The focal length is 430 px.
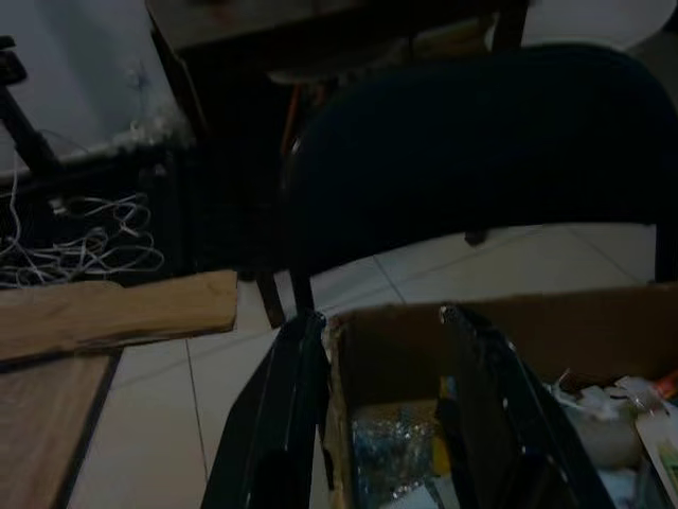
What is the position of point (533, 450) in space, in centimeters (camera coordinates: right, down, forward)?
(2.8, 3.0, 6.8)

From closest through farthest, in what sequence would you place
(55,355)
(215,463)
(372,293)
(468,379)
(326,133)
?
(215,463)
(468,379)
(55,355)
(326,133)
(372,293)

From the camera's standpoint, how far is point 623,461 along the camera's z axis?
0.411 meters

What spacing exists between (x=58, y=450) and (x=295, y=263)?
0.295 m

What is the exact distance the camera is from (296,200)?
453mm

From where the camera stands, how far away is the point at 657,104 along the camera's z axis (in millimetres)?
450

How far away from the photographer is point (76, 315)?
247 millimetres

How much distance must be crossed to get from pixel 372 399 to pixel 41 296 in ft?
1.135

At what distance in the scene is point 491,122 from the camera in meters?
0.455

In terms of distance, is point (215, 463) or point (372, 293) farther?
point (372, 293)

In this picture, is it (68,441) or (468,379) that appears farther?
(68,441)

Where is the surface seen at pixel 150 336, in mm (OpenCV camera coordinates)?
(-105, 43, 233)

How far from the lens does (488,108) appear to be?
0.451 metres

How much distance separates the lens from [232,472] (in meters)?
0.065

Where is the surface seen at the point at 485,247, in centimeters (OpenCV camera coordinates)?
(39.7, -2.3, 126.6)

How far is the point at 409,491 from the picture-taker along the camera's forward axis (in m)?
0.385

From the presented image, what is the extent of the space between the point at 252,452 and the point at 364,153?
408mm

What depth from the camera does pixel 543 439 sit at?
0.227ft

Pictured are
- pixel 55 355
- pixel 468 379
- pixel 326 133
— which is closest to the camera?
pixel 468 379

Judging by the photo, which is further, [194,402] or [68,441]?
[194,402]

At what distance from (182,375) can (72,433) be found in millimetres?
921

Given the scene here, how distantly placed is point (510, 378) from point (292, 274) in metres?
0.411

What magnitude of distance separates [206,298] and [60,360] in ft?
0.272
